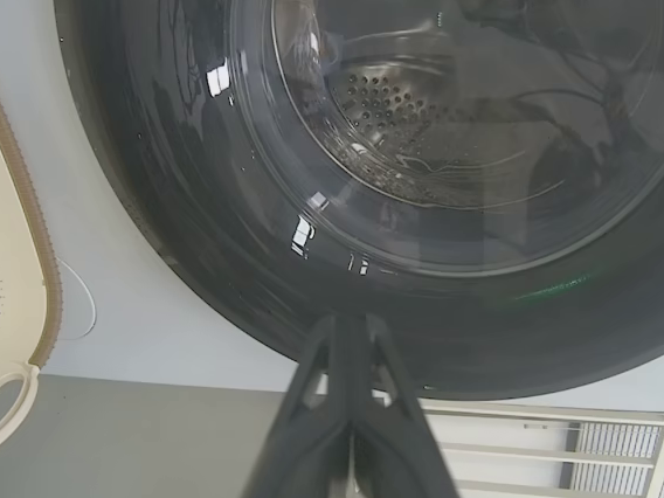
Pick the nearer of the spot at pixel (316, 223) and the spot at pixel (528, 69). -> spot at pixel (528, 69)
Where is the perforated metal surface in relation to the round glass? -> Behind the glass
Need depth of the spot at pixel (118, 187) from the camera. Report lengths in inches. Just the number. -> 15.2
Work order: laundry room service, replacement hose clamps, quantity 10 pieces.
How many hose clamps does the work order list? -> 10 pieces
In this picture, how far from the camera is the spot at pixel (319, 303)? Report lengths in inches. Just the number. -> 16.0
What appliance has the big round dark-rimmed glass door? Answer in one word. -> Washer
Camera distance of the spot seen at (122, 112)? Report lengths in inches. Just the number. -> 14.0
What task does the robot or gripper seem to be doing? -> It seems to be approaching a front-loading washing machine, perhaps to do laundry.
